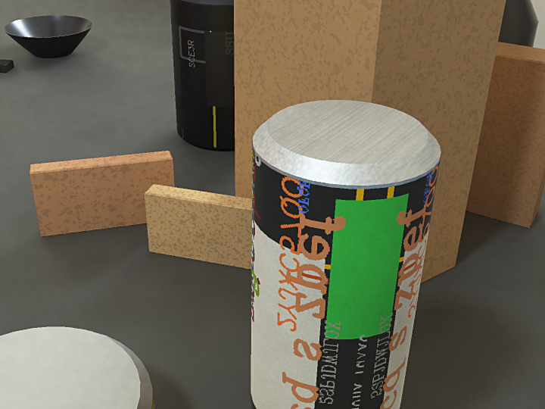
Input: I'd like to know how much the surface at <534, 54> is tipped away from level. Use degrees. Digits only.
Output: 0
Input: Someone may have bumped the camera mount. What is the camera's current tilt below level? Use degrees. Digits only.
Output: 30
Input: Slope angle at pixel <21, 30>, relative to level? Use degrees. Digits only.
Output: 50
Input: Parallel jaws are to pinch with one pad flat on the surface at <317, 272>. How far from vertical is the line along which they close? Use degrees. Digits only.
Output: 90
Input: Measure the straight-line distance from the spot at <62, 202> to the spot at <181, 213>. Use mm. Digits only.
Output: 74
